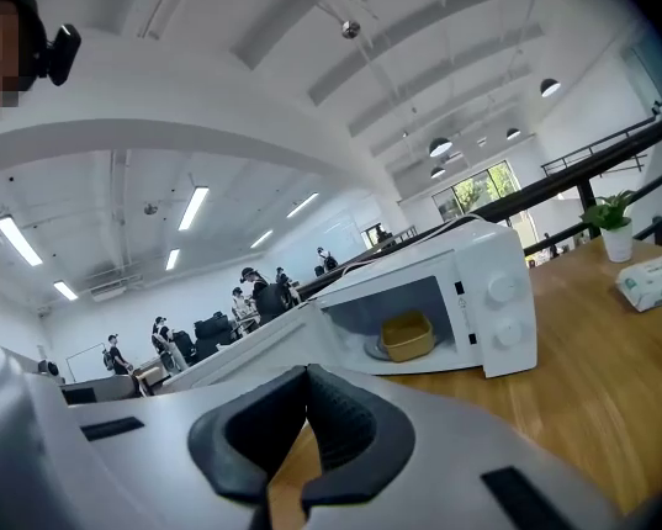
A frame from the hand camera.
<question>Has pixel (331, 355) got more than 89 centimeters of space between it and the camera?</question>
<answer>no</answer>
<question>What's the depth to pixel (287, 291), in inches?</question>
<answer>~33.3 inches</answer>
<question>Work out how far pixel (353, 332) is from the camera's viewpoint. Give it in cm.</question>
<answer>~54.5 centimeters</answer>
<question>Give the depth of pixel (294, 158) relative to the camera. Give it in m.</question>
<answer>~1.724 meters</answer>
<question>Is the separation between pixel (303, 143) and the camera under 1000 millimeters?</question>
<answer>no</answer>
